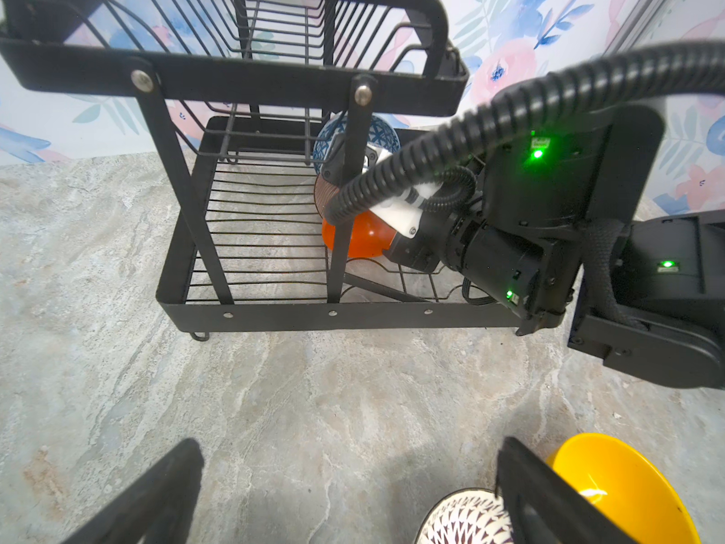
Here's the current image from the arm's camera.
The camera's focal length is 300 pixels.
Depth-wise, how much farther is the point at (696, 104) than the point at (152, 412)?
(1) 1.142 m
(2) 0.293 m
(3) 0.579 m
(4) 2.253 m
(2) 0.293 m
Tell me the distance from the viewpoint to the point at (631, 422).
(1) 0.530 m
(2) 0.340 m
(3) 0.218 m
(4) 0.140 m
(2) 0.340 m
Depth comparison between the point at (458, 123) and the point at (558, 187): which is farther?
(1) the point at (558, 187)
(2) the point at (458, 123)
(1) the point at (558, 187)
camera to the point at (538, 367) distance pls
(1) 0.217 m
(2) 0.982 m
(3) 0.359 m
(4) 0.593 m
(3) 0.359 m
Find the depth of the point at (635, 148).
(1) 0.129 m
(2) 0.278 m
(1) 0.129 m
